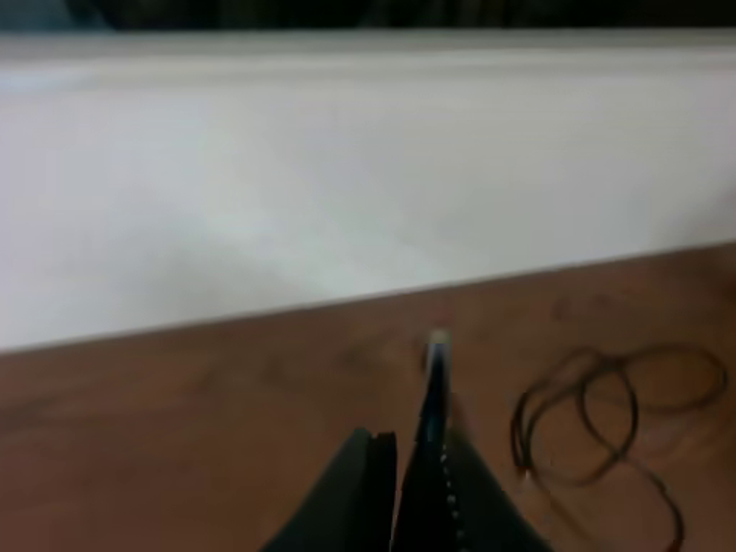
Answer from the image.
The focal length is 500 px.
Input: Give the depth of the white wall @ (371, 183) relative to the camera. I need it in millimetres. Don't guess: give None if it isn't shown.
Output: ~616 mm
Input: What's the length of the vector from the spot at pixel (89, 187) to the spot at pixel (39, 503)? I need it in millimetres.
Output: ~346 mm
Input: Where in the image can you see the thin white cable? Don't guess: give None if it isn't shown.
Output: None
